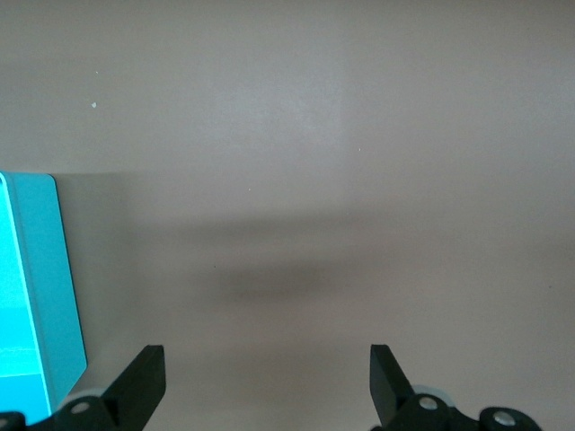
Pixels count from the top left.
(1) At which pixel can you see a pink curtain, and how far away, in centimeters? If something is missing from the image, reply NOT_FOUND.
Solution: NOT_FOUND
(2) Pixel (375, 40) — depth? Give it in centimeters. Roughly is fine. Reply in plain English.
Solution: The distance between the camera and pixel (375, 40) comes out to 46 centimeters.
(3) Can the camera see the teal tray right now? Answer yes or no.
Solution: Yes.
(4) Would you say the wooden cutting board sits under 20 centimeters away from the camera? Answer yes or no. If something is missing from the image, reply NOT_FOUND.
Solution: NOT_FOUND
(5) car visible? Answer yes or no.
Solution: No.
